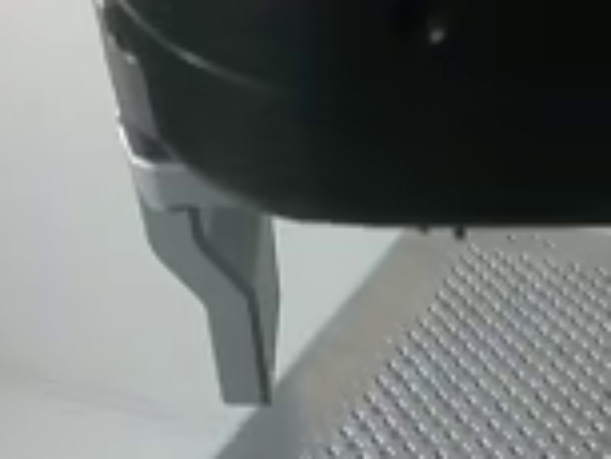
deeper object, the white cabinet seen at column 13, row 205 vs point column 537, row 289 - the white cabinet seen at column 13, row 205
line length point column 157, row 365 to the white cabinet seen at column 13, row 205 - 1 ft
point column 533, row 437 depth (from camera) - 2 ft
sensor-to-point column 157, row 365 distance - 6 ft
